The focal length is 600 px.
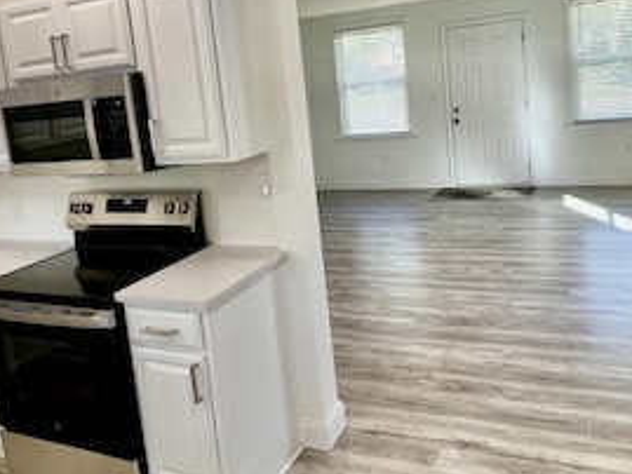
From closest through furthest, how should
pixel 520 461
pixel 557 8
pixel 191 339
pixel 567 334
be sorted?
pixel 191 339 → pixel 520 461 → pixel 567 334 → pixel 557 8

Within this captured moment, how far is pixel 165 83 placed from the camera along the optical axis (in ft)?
7.68

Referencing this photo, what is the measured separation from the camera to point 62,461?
2.60 meters

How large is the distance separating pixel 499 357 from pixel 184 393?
1.99 metres

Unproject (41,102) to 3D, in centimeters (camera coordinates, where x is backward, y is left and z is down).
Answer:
(-255, 119, -60)

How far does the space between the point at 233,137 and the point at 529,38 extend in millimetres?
5991

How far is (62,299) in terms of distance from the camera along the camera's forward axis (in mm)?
2333

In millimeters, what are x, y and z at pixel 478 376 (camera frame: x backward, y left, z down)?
(-3370, -885, 734)

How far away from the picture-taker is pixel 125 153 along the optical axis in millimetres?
2445

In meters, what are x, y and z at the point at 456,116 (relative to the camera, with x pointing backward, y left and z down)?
(-7.70, -1.84, -1.63)

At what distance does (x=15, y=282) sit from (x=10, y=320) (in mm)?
156

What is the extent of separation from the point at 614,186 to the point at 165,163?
643cm

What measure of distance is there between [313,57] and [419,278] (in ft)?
14.5

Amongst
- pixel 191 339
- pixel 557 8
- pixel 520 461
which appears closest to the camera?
pixel 191 339

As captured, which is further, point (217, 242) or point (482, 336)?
point (482, 336)

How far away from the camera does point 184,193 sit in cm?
278

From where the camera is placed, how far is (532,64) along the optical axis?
7187 mm

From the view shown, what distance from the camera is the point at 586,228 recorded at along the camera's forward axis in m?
5.76

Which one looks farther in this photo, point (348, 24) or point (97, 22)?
point (348, 24)

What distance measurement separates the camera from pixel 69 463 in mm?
2593

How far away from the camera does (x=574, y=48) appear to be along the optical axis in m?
6.99

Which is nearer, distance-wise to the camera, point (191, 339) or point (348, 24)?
point (191, 339)

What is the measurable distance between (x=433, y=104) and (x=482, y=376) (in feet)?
16.8
